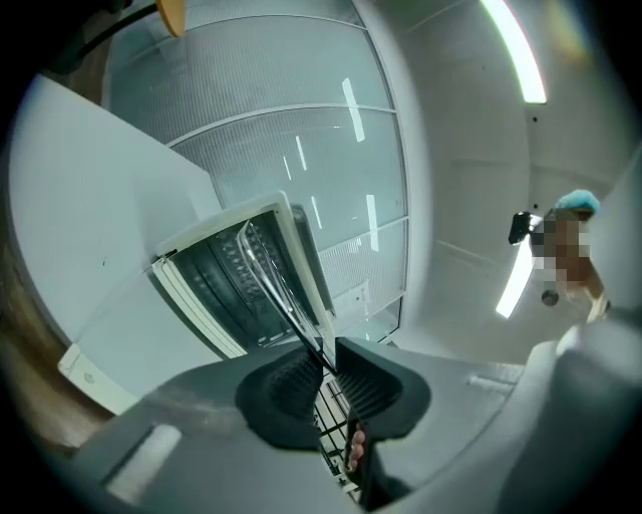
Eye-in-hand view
> Which object, point 242,351 or point 415,153, has more distance to the camera? Tell me briefly.
Point 415,153 is more distant.
> How far does point 424,330 lie from the point of view of this shot? Tell me briefly.
Somewhere near 2270 millimetres.
> Who's farther from the camera here, point 297,244 or point 306,211? Tell me briefly.
Point 306,211 lies farther out.
> From where this photo was taken, how far away is point 408,150? Tell me briefly.
Its depth is about 1192 millimetres.
> Depth reading at point 245,154? Tell me briefly.
The depth is 763 millimetres.
